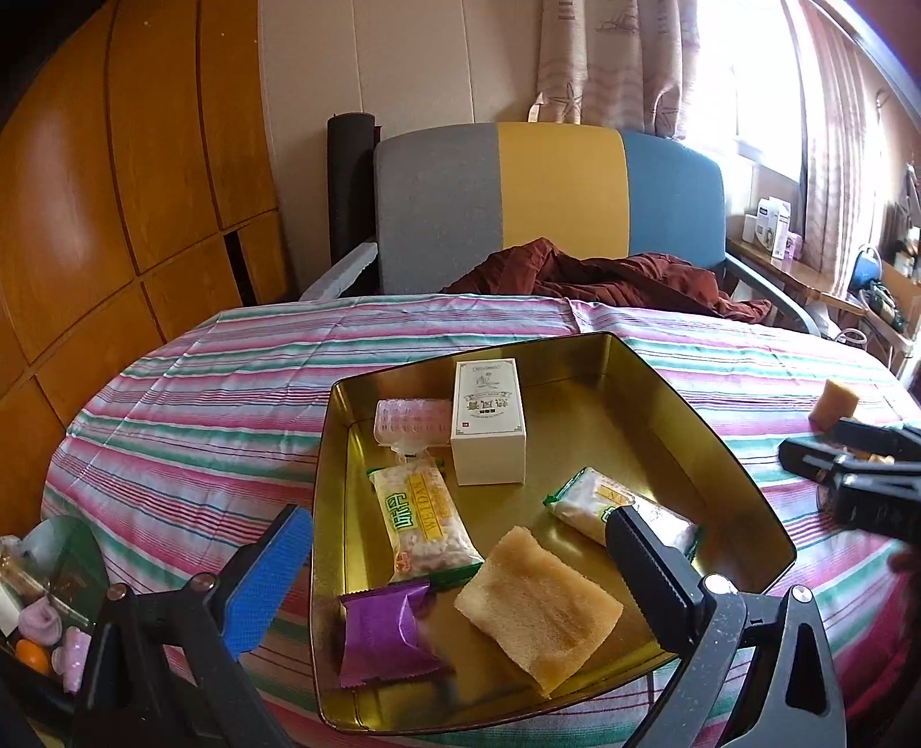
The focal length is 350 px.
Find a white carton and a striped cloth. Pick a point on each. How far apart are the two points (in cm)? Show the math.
White carton: at (487, 419), depth ≈ 25.1 cm
Striped cloth: at (193, 447), depth ≈ 32.8 cm
Offset in the image plane ≈ 33.4 cm
Depth offset = 32.8 - 25.1 = 7.7 cm
Distance = √(offset in the image plane² + depth offset²) = √(33.4² + 7.7²) = 34.3 cm
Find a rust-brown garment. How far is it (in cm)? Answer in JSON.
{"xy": [535, 268], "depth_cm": 63.1}
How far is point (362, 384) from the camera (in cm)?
31.8
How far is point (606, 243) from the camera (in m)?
0.905
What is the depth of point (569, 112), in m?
0.857
